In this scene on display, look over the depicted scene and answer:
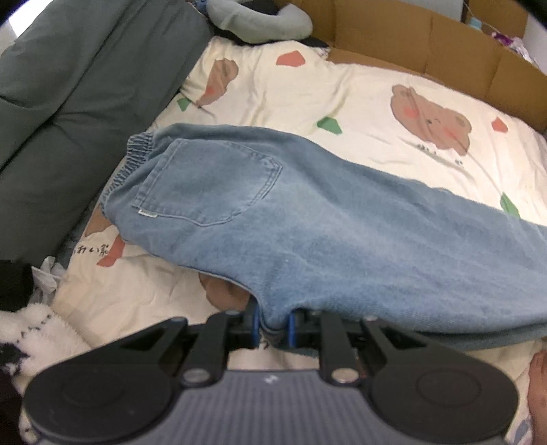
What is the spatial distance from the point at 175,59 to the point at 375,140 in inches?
19.09

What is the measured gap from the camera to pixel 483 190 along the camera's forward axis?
294 millimetres

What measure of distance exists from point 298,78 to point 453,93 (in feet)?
1.291

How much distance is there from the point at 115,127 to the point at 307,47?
1.636 ft

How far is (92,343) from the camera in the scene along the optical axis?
0.251m

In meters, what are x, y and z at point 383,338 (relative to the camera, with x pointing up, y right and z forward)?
(-0.033, 0.039, 0.076)

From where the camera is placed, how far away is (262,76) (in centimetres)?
46.1

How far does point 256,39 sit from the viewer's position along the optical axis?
48.3cm

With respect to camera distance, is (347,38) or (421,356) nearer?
(421,356)

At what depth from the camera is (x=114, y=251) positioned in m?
0.314

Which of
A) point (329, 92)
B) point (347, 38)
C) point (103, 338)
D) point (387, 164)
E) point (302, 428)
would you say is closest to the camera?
point (302, 428)

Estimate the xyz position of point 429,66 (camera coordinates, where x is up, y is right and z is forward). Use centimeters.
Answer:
(47.6, 43.9, 46.4)

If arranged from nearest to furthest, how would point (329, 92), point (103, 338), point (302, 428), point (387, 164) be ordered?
point (302, 428) → point (103, 338) → point (387, 164) → point (329, 92)

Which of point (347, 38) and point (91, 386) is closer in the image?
point (91, 386)

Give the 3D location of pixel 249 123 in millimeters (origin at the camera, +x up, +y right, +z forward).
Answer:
(199, -33, 397)

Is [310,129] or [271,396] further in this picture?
[310,129]

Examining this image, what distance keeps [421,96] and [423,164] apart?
23.7 centimetres

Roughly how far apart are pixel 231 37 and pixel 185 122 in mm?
319

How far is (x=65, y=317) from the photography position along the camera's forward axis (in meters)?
0.269

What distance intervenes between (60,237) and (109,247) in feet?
0.572

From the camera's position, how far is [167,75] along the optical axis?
18.22 inches

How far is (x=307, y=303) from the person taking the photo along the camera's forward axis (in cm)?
11.6

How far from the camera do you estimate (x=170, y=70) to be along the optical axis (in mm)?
463
